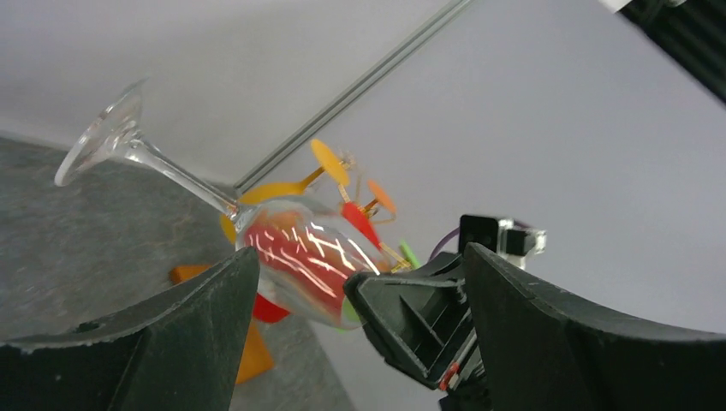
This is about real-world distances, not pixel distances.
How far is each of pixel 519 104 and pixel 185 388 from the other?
85.3 centimetres

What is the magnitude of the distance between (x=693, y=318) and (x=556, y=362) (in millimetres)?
820

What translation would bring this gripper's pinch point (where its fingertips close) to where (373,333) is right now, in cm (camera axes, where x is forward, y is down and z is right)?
(9.7, 6.6, 0.5)

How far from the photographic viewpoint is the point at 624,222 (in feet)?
2.346

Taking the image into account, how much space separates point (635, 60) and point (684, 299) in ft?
1.549

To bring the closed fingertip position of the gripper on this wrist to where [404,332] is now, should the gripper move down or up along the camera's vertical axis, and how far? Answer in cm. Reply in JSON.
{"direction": "down", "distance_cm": 6.4}

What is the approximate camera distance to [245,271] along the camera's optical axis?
0.126 m

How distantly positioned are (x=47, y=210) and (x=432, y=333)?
55.6cm

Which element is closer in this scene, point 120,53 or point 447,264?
point 447,264

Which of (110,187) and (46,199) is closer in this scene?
(46,199)

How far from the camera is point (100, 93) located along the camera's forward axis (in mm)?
579

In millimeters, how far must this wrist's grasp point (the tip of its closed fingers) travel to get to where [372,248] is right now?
100

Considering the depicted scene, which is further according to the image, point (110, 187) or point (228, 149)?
point (228, 149)

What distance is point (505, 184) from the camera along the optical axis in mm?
795

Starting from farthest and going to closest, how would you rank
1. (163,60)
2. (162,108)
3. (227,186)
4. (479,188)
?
(227,186) > (479,188) > (162,108) > (163,60)

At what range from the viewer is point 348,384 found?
830mm

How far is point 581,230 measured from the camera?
738 mm

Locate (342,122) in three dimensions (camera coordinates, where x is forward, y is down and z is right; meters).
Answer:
(0.945, -0.216, -0.066)

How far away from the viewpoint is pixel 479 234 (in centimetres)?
32.7

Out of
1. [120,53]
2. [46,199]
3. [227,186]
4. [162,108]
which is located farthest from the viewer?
[227,186]

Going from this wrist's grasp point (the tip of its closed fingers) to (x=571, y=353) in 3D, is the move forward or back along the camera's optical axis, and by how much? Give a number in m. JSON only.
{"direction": "back", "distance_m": 0.079}

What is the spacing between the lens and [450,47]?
34.29 inches

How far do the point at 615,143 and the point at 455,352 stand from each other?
69.3cm

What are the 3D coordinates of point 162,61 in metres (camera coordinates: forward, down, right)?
(0.594, -0.236, -0.335)

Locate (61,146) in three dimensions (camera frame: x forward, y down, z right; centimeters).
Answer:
(58.9, -9.6, -49.5)

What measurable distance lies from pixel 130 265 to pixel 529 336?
621mm

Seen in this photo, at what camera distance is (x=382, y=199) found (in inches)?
25.10
